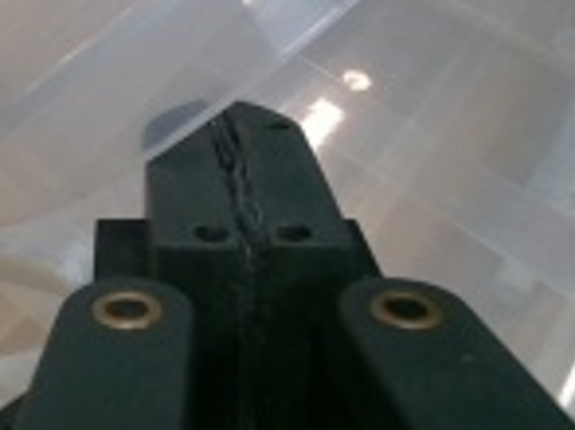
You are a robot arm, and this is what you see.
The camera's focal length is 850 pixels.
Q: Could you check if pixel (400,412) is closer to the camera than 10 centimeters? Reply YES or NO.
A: YES
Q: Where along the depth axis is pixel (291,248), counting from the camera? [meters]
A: ~0.084 meters
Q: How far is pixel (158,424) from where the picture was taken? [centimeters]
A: ~6.1 centimeters
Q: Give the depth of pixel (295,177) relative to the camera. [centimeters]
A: ~9.7 centimeters
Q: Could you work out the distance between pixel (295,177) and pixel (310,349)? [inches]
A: ~0.8 inches
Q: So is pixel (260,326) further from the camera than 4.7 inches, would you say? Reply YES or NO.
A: NO
